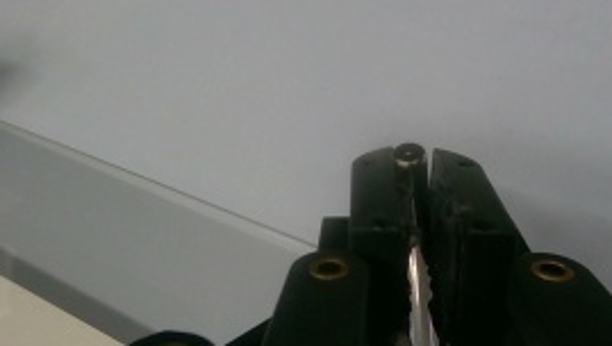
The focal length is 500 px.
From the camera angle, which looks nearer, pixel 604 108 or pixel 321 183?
pixel 604 108

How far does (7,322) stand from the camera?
7.86 inches

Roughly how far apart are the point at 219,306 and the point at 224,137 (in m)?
0.074

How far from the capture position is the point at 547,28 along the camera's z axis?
0.572ft

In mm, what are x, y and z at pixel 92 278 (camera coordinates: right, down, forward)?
(-81, 40, 199)

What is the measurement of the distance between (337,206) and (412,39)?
0.261ft

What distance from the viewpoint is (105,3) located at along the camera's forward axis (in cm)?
33.1

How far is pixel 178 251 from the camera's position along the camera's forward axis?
18.8cm

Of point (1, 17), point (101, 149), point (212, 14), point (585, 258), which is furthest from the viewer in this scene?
point (1, 17)

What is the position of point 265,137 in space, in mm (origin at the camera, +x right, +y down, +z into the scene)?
(-16, -14, 203)

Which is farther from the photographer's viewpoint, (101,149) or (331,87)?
(101,149)

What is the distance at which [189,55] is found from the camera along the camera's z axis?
25.9cm

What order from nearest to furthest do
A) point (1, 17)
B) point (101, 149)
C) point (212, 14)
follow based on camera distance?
point (101, 149) → point (212, 14) → point (1, 17)

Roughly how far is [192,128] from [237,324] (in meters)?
0.098

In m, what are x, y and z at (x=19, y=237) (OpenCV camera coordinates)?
(-0.124, 0.028, 0.231)

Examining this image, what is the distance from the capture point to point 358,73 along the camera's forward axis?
201 millimetres

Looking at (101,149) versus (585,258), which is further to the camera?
(101,149)

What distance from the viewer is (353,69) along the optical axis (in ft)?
0.670

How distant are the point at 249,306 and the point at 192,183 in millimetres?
64

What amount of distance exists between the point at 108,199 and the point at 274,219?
0.085 m

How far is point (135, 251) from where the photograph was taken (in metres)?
0.198

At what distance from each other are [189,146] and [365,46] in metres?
0.086

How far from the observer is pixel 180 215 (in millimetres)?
199
